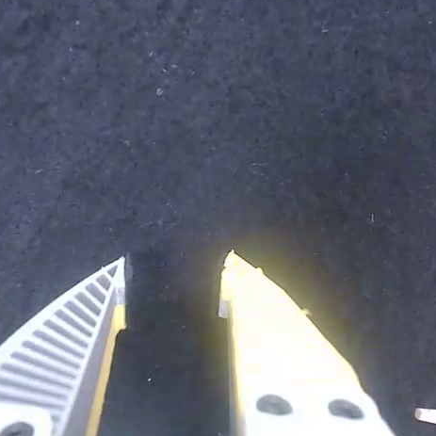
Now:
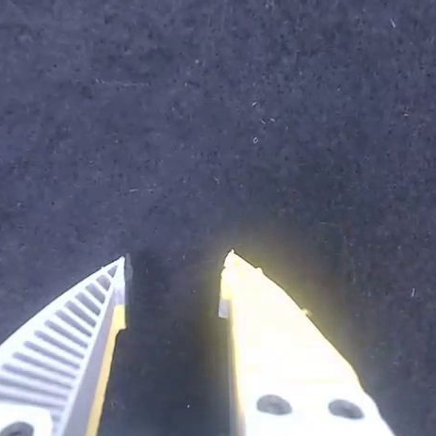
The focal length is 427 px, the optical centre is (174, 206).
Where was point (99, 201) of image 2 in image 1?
[6, 189]
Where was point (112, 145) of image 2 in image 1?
[6, 128]
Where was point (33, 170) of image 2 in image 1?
out of view
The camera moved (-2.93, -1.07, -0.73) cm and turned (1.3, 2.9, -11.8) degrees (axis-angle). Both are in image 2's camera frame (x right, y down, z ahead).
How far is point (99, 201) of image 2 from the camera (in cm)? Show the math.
In image 1: (6, 189)
Lens distortion: small
Corrected for the turn = (6, 189) rotated by (-1.3, -2.9, 11.8) degrees = (-13, 161)
Parallax in x = -13 - 99 = -112 px
Pixels from centre = -13 - 174 = -187 px
Depth = (focal length × move right - pixels from centre × move ahead) / parallax = (427 × (-2.93) - (-187) × (-0.73)) / (-112) = (-1251.11 - 136.51) / (-112) = -1387.62 / (-112) = 12.4 cm
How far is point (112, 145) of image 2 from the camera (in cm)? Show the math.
In image 1: (6, 128)
Lens distortion: small
Corrected for the turn = (6, 128) rotated by (-1.3, -2.9, 11.8) degrees = (1, 101)
Parallax in x = 1 - 112 = -111 px
Pixels from centre = 1 - 174 = -173 px
Depth = (focal length × move right - pixels from centre × move ahead) / parallax = (427 × (-2.93) - (-173) × (-0.73)) / (-111) = (-1251.11 - 126.29) / (-111) = -1377.4 / (-111) = 12.4 cm
